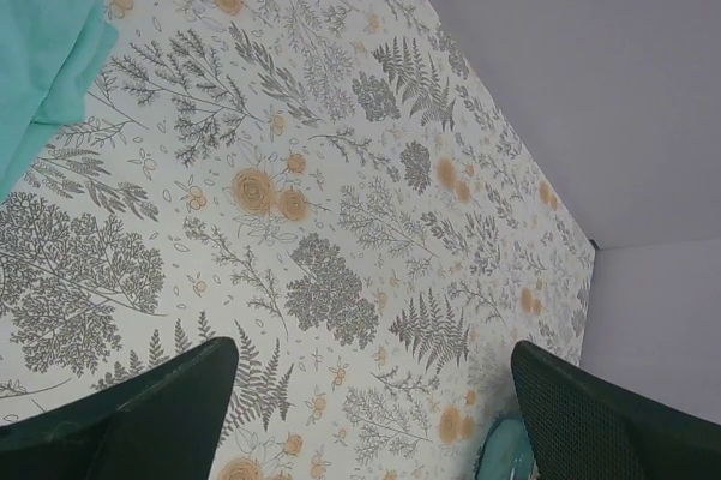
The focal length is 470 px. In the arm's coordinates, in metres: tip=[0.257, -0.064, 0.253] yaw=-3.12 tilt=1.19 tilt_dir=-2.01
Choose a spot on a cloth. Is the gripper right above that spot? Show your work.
Cloth: at (56, 42)
Going straight down, the gripper lands at: (106, 343)
Error right in the image: about -0.045 m
Error up in the image: about 0.175 m
Image right, in the arm's axes = (cos(yaw), sin(yaw)) = (cos(-3.12), sin(-3.12)) = (-1.000, -0.022)
Image up, in the arm's axes = (-sin(yaw), cos(yaw)) = (0.022, -1.000)
Move = error right * image right + error up * image up = -0.045 * (-1.000, -0.022) + 0.175 * (0.022, -1.000) = (0.049, -0.174) m
New position = tip + move = (0.257, -0.064) + (0.049, -0.174) = (0.306, -0.238) m
Length of the move = sqrt(0.049^2 + (-0.174)^2) = 0.181 m
Lined up (within 0.02 m)? 0.181 >= 0.02, so no
